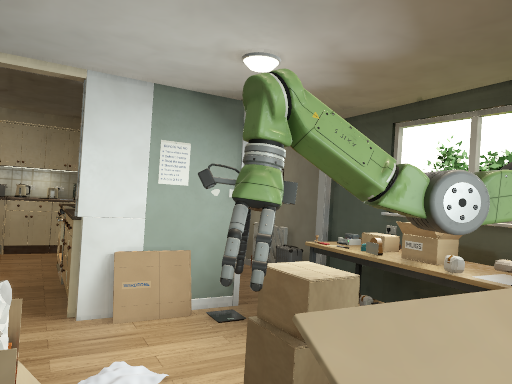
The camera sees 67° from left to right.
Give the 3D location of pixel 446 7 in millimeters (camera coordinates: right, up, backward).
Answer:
(1002, 970, -2032)

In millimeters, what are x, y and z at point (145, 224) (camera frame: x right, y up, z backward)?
(-1045, -307, -3655)

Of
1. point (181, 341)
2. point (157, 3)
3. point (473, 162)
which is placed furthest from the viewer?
point (473, 162)

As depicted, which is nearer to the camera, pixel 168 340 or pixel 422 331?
pixel 422 331

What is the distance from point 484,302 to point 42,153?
24.264 ft

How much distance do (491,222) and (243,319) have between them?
3.340 meters

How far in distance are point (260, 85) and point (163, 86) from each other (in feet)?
11.192

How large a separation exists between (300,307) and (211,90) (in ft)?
8.402

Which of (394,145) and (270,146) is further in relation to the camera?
(394,145)

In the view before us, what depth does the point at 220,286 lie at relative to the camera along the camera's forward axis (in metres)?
4.059

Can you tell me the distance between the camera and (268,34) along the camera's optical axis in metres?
2.473

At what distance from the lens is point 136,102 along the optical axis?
3586 mm

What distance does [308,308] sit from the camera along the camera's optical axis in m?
1.856

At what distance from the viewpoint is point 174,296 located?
3665 mm

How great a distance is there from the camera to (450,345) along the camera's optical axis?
194 millimetres

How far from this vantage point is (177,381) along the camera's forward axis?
2.427m

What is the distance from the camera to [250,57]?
2810 mm

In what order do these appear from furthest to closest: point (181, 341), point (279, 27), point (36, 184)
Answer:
point (36, 184)
point (181, 341)
point (279, 27)

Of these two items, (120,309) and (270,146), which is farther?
(120,309)

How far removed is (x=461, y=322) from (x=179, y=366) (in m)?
2.741

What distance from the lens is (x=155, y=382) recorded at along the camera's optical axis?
238.5 cm

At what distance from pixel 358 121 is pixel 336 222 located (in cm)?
123.4

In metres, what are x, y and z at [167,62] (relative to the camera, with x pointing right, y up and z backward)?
(-0.707, 1.034, -3.086)
